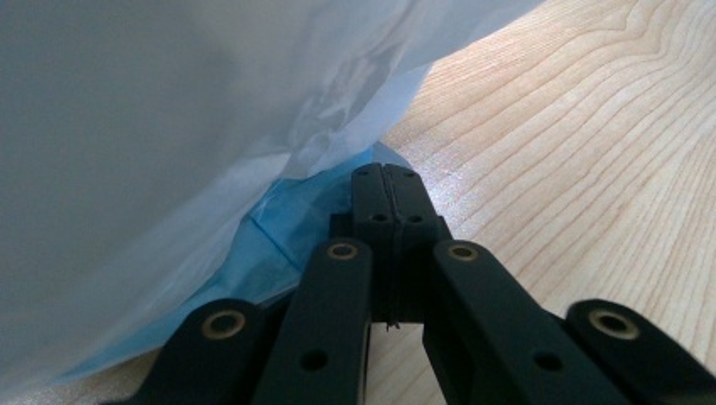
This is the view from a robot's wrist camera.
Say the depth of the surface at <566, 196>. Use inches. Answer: 5.8 inches
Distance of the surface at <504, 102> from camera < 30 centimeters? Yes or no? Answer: yes
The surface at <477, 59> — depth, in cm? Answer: 18.8 centimeters
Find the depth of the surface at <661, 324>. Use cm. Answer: 12.3 centimeters
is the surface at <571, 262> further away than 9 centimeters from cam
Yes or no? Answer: yes
